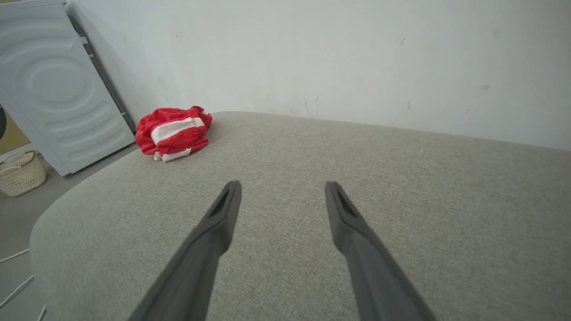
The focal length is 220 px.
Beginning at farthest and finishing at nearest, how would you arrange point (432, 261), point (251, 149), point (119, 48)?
point (119, 48), point (251, 149), point (432, 261)

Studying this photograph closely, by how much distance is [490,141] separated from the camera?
1.012 ft

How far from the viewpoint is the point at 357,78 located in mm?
512

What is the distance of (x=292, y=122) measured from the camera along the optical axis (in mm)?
473

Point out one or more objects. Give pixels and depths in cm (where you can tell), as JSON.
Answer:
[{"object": "washing machine", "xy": [57, 88], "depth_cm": 125.4}, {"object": "basket", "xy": [19, 173]}]

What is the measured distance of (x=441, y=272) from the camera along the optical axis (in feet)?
0.521

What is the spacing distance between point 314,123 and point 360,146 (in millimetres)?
146

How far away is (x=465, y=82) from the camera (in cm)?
39.8

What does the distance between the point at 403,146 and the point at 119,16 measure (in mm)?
1296

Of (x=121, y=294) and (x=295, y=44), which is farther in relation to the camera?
(x=295, y=44)

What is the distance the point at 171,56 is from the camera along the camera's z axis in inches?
35.37

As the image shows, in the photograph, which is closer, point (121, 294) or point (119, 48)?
point (121, 294)

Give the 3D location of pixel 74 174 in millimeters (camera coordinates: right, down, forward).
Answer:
(-1418, 100, 1437)

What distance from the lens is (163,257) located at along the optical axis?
224mm

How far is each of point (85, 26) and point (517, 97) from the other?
6.393 feet

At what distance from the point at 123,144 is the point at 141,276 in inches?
68.18

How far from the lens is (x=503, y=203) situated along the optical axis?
0.201 meters

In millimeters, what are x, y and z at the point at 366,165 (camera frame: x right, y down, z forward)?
(105, 8, 282)
